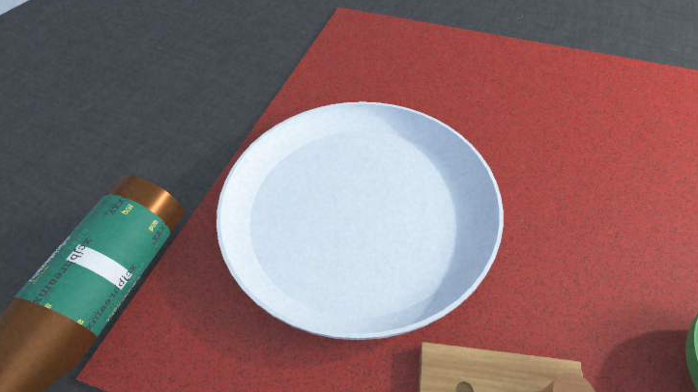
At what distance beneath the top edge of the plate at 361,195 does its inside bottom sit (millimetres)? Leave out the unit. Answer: 16
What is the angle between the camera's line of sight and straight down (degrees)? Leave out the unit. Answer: 36
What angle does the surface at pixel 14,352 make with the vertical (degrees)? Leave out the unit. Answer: 61
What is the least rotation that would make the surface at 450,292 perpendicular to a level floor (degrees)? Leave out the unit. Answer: 59
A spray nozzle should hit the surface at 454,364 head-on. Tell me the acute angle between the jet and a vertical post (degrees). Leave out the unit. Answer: 0
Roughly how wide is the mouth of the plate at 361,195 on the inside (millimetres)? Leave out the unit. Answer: 178
